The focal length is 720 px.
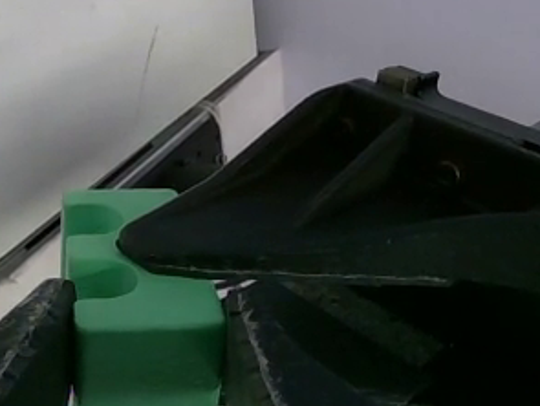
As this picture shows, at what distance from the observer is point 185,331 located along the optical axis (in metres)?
0.134

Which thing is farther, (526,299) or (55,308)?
(526,299)

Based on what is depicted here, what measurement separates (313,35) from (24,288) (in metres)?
0.493

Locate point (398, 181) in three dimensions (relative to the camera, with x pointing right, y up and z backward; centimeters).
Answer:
(3.2, 0.5, -18.6)

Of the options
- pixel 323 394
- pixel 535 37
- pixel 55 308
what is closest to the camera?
pixel 323 394

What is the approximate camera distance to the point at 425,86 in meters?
0.205

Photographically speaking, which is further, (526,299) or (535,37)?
(535,37)

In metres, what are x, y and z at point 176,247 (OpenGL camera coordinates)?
(-0.020, -0.009, -0.150)

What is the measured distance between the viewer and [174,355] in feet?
0.445

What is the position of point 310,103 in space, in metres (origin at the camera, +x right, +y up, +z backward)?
(0.010, 0.026, -0.189)

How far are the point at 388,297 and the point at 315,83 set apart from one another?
0.653m

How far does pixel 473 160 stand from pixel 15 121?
32.1cm

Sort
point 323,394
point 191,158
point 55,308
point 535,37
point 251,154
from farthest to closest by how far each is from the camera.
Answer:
point 535,37 → point 191,158 → point 251,154 → point 55,308 → point 323,394

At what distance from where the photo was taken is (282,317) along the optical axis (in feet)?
0.628

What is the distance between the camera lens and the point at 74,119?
0.485 meters

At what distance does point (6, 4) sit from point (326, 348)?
31.9 cm

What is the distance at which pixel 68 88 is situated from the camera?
1.556 feet

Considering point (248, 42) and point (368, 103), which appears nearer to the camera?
point (368, 103)

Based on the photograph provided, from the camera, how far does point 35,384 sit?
0.330 feet

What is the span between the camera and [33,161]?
0.446 metres

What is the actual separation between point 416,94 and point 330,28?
629mm

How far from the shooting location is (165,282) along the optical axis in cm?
14.6
